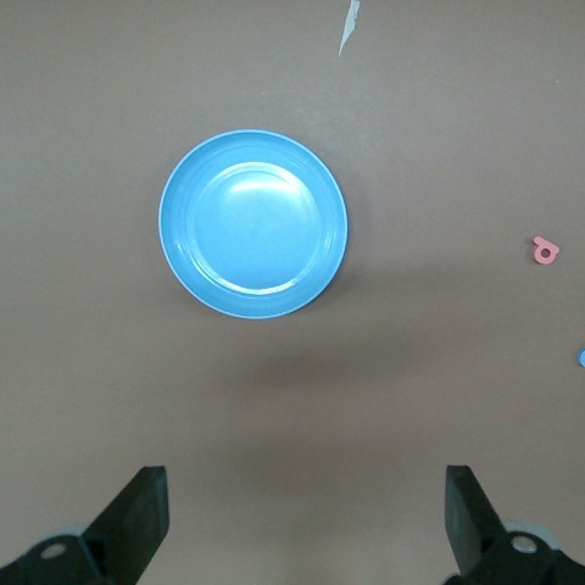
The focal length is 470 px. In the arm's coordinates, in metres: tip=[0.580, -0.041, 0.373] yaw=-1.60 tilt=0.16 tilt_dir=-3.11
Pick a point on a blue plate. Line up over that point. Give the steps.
Blue plate: pixel (254, 216)
Where the gripper would land: (324, 273)
Error right in the image ≈ -0.075 m
Error up in the image ≈ 0.062 m
Image right, in the arm's axes = (cos(yaw), sin(yaw)) = (cos(-1.60), sin(-1.60)) = (-0.029, -1.000)
Image up, in the arm's axes = (-sin(yaw), cos(yaw)) = (1.000, -0.029)
Move = error right * image right + error up * image up = -0.075 * (-0.029, -1.000) + 0.062 * (1.000, -0.029) = (0.064, 0.073) m
Target = tip + move = (0.580, -0.041) + (0.064, 0.073) = (0.644, 0.032) m
Length of the move = sqrt(0.064^2 + 0.073^2) = 0.097 m
Lined up to begin with (within 0.02 m)? 0.097 >= 0.02, so no
